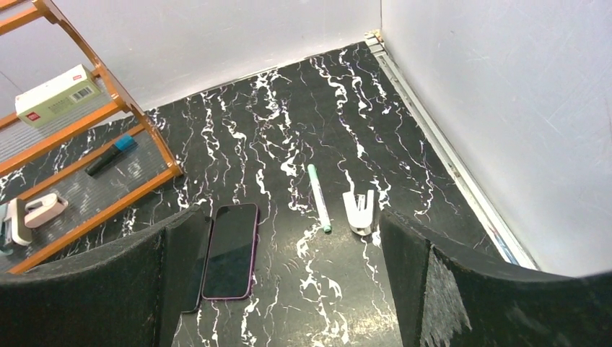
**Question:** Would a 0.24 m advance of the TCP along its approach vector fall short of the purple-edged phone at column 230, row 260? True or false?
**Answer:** False

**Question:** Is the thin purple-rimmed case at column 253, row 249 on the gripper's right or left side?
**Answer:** left

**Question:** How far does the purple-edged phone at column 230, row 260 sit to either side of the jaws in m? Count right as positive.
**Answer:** -0.101

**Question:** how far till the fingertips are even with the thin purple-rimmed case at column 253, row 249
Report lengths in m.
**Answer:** 0.132

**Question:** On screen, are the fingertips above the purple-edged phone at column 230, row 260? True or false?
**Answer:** True

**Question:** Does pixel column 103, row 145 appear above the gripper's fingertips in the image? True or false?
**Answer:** True

